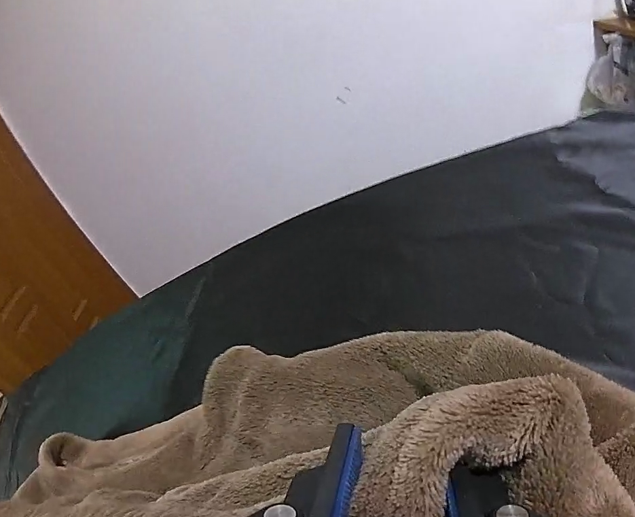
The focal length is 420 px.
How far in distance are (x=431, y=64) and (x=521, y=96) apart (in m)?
0.35

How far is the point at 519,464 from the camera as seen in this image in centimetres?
8.2

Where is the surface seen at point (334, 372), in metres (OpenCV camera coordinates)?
(0.007, 0.052, 0.190)

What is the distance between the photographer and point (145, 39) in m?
1.32

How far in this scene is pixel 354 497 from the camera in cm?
8.3

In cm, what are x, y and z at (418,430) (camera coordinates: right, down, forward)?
(2.3, 4.0, 9.0)

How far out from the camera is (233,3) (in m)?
1.24

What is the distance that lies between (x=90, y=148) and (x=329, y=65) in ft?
3.38

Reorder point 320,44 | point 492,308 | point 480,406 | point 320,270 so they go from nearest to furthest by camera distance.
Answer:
point 480,406 → point 492,308 → point 320,270 → point 320,44

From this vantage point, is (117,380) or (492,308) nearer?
(492,308)

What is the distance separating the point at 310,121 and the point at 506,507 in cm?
150.6

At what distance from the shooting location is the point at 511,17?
1166mm

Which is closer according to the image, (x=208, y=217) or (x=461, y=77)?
(x=461, y=77)

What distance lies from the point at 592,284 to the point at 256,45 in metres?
1.42

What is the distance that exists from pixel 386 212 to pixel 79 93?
1.66 meters

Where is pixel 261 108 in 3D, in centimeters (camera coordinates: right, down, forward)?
(-21.8, -54.2, 145.6)

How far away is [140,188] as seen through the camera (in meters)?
1.66

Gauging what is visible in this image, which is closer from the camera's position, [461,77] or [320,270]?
[320,270]

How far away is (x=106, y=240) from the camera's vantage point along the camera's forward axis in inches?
71.46

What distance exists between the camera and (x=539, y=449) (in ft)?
0.27

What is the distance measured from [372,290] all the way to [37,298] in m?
1.69

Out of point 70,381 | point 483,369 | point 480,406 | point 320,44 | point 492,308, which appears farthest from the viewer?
point 320,44

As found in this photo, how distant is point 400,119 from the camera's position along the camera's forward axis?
4.705 ft
